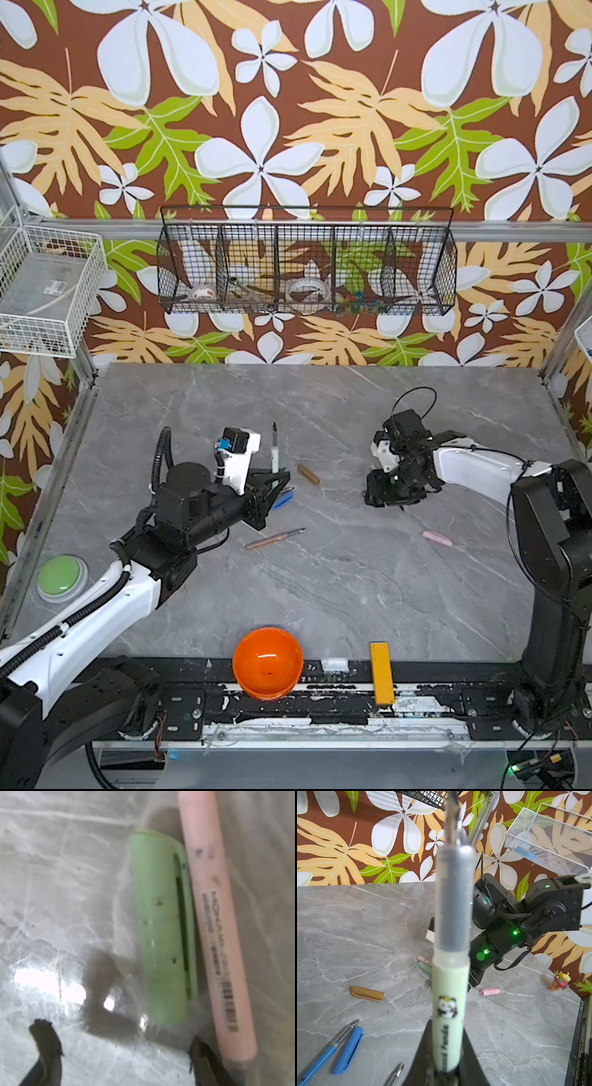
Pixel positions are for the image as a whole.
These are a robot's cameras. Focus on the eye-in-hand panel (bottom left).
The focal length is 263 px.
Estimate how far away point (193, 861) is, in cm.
7.8
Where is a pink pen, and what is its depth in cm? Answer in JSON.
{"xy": [216, 919], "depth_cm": 7.7}
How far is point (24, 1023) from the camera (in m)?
0.114
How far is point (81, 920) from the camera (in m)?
0.098
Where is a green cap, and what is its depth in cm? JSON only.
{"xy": [160, 927], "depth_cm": 8.1}
